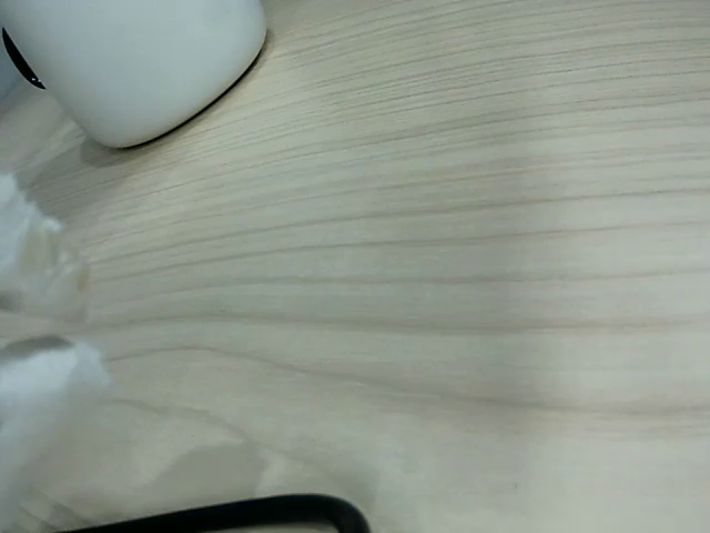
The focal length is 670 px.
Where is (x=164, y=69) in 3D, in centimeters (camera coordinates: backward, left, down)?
(-21.3, 7.9, -7.6)

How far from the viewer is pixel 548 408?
99 millimetres

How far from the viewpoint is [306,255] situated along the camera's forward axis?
15.1 cm

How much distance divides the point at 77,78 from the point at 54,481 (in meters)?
0.144

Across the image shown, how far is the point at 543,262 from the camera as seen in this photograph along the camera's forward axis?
0.118 meters

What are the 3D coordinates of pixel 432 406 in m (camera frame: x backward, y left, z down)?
(-0.109, -0.008, 0.021)

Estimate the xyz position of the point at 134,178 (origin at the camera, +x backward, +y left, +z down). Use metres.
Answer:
(-0.232, 0.095, -0.039)

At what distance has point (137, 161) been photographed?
24.2 centimetres

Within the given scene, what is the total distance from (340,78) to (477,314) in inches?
4.37

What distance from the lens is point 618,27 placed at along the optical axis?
0.148 metres

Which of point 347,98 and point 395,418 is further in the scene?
point 347,98

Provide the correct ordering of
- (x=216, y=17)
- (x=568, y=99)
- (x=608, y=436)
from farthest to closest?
(x=216, y=17) → (x=568, y=99) → (x=608, y=436)

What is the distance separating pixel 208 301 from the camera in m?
0.157

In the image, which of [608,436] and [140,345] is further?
[140,345]

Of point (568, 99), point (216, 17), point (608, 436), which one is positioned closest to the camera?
point (608, 436)

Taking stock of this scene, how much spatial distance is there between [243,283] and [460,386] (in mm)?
67

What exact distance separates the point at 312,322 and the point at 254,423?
25 mm

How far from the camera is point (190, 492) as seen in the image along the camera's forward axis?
0.391ft

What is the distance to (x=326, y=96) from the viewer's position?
196 mm

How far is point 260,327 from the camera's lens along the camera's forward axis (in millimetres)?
142

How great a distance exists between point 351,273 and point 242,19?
13.9 cm

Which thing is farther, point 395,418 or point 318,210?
point 318,210
